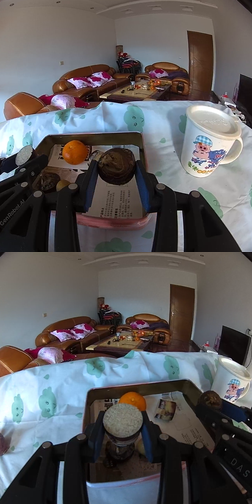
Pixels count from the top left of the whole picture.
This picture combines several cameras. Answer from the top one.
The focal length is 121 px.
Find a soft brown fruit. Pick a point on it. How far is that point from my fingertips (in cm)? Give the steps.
Where the fingertips would meet: at (116, 165), depth: about 12.9 cm
Soft brown fruit: at (117, 167), depth: about 10.6 cm
Forward = object depth - fingertip depth = 10.6 - 12.9 = -2.3 cm
Right of the fingertips: about 0.0 cm
Down from the fingertips: about -0.4 cm
Distance = sqrt(forward^2 + right^2 + down^2) = sqrt((-2.3)^2 + 0.0^2 + (-0.4)^2) = 2.3 cm
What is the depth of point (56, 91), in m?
2.25
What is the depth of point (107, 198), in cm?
15.5
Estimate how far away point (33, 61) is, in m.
1.72
